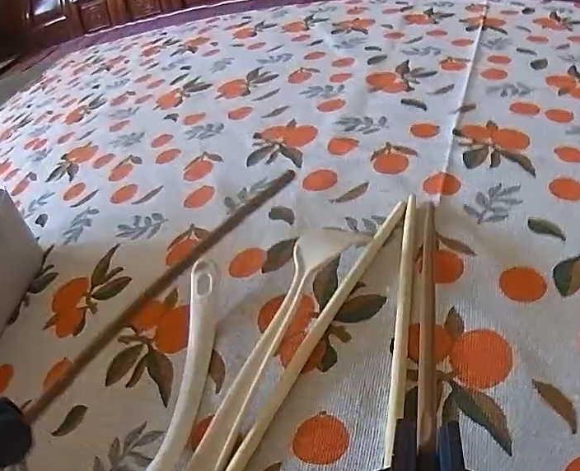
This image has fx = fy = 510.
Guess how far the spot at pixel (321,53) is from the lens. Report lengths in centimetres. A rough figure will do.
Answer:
about 46 cm
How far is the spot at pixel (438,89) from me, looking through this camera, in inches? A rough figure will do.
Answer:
about 14 in
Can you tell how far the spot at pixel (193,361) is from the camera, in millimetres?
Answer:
about 214 mm
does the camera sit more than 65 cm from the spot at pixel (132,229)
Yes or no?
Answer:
no
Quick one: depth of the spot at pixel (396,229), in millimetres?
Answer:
about 248 mm
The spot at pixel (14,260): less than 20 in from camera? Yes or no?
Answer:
yes
